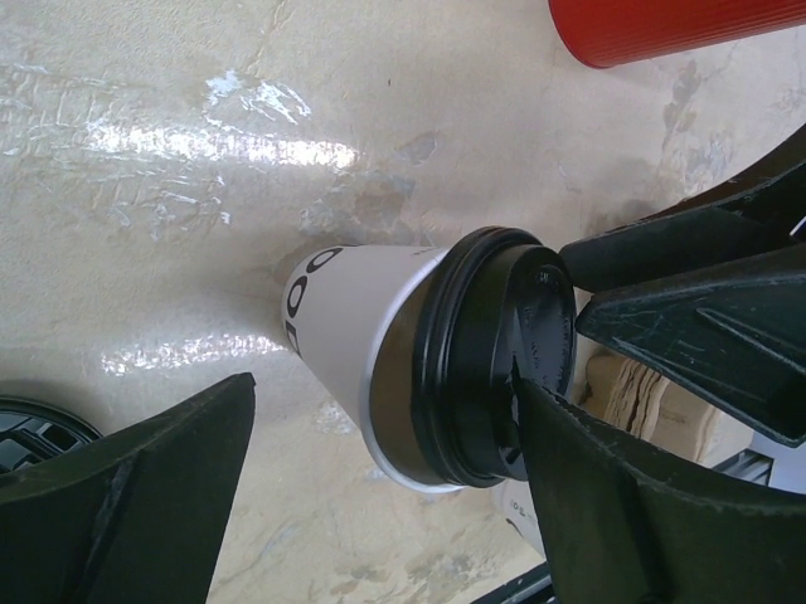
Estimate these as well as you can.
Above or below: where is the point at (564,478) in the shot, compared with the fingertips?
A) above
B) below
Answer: B)
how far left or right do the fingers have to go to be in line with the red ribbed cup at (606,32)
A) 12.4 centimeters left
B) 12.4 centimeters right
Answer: B)
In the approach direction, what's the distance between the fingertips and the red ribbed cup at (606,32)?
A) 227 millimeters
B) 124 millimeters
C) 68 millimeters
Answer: A)
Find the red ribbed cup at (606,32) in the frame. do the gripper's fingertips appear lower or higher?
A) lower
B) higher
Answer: A)
